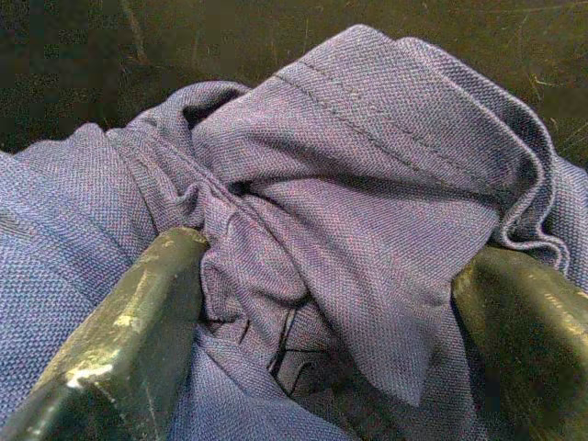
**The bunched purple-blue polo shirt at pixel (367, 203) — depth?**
3.6 in.

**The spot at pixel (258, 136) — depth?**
3.5 in.

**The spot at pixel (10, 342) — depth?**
2.7 in.

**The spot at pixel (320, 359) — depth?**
3.8 in.

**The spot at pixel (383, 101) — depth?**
3.2 in.

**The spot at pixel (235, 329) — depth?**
3.8 in.

